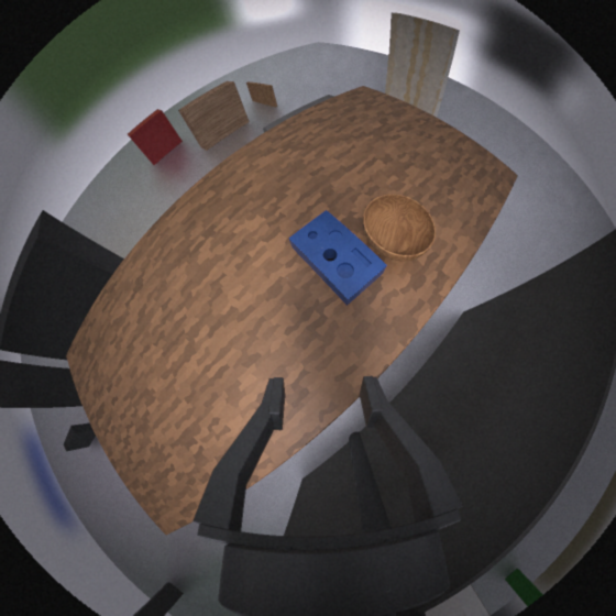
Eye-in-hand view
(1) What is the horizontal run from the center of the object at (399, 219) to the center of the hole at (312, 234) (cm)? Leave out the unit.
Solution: 15
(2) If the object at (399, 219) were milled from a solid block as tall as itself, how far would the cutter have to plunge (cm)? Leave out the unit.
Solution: 5
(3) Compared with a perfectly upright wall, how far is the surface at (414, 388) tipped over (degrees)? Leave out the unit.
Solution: 0
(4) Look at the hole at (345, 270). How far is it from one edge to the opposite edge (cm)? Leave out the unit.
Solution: 3
